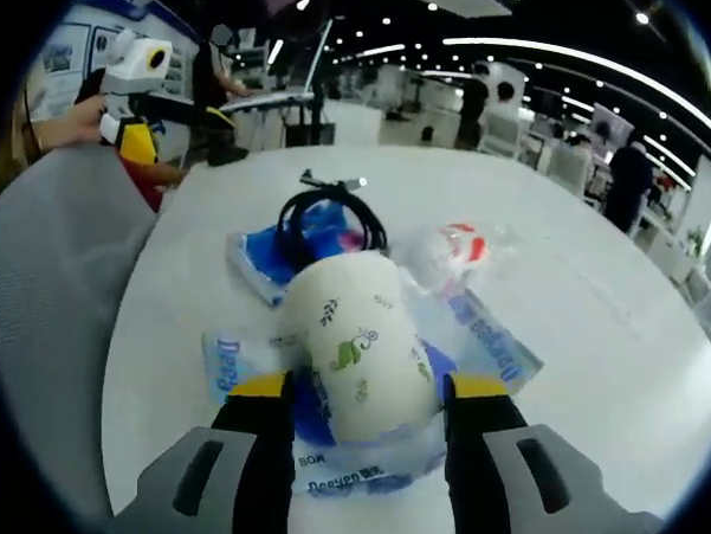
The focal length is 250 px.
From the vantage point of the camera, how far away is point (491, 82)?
7.478 ft

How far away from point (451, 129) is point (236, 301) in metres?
5.132

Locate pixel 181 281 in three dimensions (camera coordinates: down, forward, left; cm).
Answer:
(1.4, 20.7, 17.4)

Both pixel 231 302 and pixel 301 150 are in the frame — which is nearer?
pixel 231 302

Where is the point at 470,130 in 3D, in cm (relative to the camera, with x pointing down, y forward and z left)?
(-183.4, 275.7, -152.0)

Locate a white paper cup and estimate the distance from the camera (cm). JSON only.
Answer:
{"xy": [355, 342], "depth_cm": 9.1}

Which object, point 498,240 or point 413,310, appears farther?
point 498,240

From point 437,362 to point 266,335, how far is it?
0.120 meters

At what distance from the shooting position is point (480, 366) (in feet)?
0.494

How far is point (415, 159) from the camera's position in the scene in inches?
22.89

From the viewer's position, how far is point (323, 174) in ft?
1.436

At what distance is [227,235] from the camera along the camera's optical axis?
0.890 ft

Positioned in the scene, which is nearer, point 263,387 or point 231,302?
point 263,387

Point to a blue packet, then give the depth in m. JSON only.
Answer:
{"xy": [264, 269], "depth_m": 0.195}

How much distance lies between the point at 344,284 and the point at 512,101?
298.9 centimetres

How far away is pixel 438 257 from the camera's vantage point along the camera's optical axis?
196 mm

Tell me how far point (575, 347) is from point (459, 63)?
5.666m

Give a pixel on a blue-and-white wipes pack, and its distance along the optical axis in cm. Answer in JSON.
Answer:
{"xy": [489, 342], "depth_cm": 16.1}

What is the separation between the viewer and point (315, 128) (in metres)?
0.818

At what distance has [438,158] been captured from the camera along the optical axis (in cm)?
62.4

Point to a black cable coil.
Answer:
[333, 217]
